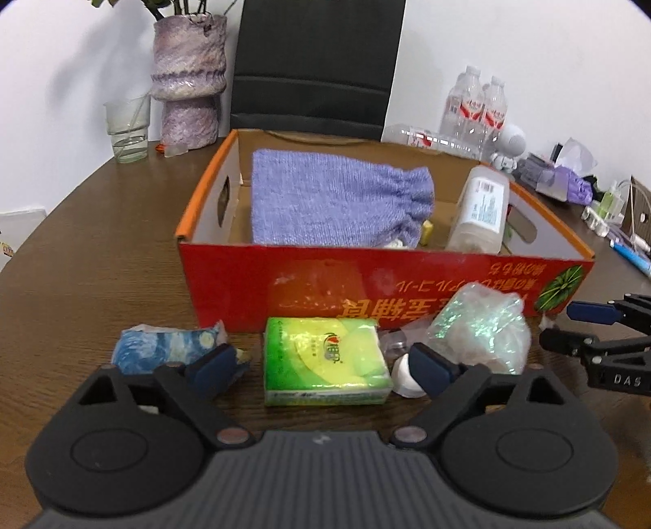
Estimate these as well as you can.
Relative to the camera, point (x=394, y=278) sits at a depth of seventeen centimetres.
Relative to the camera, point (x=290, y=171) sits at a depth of twenty-three centimetres.
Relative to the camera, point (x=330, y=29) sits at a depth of thirty-six centimetres.
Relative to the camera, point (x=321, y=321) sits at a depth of eighteen centimetres.
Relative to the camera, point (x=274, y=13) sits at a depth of thirty-three centimetres.
